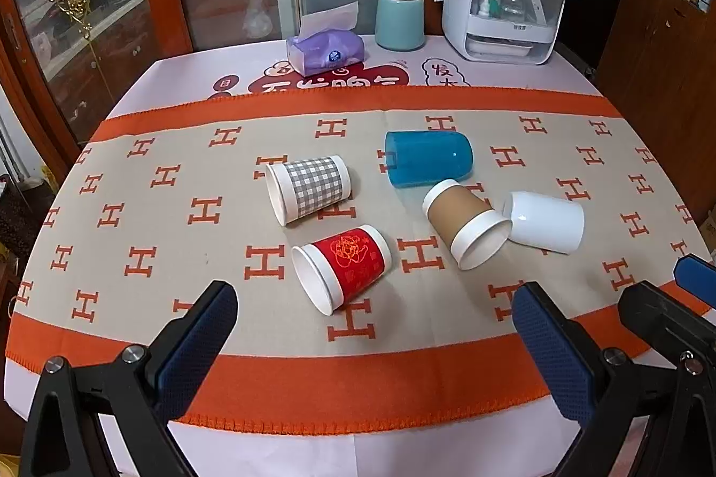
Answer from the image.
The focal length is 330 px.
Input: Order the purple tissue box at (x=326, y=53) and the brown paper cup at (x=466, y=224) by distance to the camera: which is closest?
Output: The brown paper cup, it seems.
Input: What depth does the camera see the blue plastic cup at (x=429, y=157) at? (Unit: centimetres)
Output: Close to 39.0 centimetres.
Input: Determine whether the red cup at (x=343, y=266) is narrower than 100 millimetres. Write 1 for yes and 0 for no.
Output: 1
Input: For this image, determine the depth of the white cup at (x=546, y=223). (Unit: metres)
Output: Approximately 0.329 metres.
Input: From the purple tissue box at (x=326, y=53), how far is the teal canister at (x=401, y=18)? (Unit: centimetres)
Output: I get 18.5 centimetres.
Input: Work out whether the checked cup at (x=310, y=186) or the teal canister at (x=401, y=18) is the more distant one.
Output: The more distant is the teal canister.
